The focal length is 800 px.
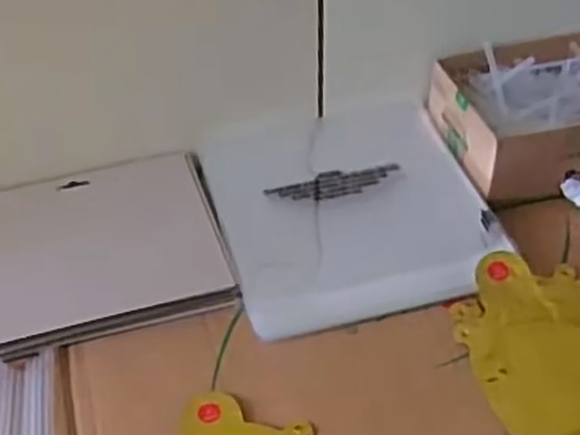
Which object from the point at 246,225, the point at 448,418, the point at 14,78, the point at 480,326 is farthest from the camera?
the point at 14,78

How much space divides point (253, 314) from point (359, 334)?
7.7 centimetres

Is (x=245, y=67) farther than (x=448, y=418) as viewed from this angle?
Yes

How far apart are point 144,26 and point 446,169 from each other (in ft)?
0.943

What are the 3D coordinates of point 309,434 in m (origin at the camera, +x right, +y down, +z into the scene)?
(0.013, 0.138, 0.498)

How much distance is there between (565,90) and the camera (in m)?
0.720

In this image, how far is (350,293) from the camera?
0.587 m

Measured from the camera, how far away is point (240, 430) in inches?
19.72

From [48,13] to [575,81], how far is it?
460mm

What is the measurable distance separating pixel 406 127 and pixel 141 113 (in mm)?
238

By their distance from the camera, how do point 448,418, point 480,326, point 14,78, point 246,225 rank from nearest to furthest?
1. point 448,418
2. point 480,326
3. point 246,225
4. point 14,78

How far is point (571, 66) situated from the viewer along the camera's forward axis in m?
0.733

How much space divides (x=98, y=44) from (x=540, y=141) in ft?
1.245

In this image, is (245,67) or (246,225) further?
(245,67)

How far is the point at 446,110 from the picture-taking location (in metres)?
0.683

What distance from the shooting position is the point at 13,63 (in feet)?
2.253

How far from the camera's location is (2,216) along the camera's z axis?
633 mm

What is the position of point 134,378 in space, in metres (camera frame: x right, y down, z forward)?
(-0.106, 0.110, 0.535)

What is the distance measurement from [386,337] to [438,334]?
3.7 centimetres

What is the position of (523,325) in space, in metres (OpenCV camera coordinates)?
(0.166, 0.077, 0.561)

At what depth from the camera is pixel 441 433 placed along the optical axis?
1.630 feet

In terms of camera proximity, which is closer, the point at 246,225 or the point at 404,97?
the point at 246,225

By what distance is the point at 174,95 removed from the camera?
731 mm
